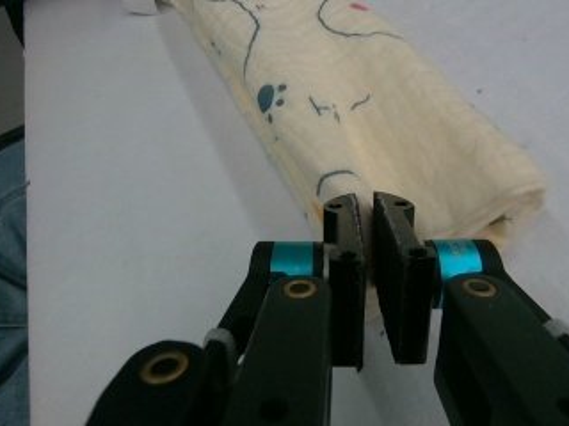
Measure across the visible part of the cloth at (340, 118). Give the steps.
Actual span ≈ 7.5 cm
Edge pixels: (285, 176), (411, 47)
Apparent span = √((411 − 285)² + (176 − 47)²) = 180 px
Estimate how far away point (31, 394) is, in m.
0.130
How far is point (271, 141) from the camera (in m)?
0.155
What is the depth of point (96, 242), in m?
0.159
